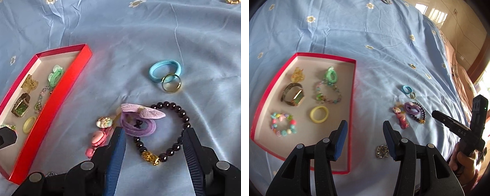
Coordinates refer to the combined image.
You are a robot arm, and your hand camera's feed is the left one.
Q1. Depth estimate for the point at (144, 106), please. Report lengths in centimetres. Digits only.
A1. 18.9

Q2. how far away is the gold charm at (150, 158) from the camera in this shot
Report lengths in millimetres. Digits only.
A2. 156

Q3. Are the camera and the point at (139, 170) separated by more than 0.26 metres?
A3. no

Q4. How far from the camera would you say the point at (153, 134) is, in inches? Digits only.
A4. 6.9

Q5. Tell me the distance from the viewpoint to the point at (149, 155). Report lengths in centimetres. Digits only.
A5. 15.8

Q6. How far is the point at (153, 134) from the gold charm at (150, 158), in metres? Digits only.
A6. 0.027

